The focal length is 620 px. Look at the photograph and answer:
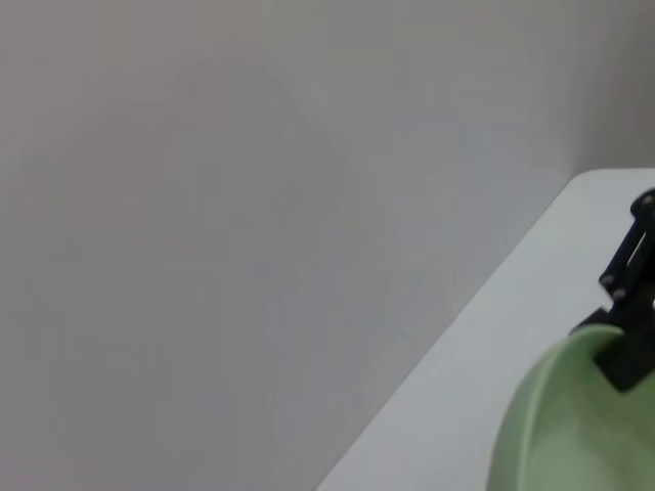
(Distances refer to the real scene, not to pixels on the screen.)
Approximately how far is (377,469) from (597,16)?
0.570 meters

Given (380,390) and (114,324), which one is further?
(380,390)

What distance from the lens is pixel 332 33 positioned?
0.480 m

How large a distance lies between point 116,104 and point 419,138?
0.281 m

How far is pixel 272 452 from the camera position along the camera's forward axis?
50.8 cm

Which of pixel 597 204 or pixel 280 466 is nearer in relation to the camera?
pixel 280 466

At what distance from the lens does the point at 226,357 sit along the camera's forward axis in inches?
18.33

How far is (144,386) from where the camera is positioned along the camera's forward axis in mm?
426

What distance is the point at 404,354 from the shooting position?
0.599 m

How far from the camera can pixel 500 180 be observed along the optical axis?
2.164 ft

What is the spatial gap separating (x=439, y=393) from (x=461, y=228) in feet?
0.545

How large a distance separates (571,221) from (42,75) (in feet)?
1.870

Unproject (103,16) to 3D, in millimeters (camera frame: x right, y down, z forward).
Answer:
(-127, -135, 368)

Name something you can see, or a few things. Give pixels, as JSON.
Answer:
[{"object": "pale green plate", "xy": [574, 429]}]

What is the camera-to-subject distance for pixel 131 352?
16.37 inches

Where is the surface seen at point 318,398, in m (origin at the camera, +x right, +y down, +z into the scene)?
(-0.002, 0.129, 0.533)

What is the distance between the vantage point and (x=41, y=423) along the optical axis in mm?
385
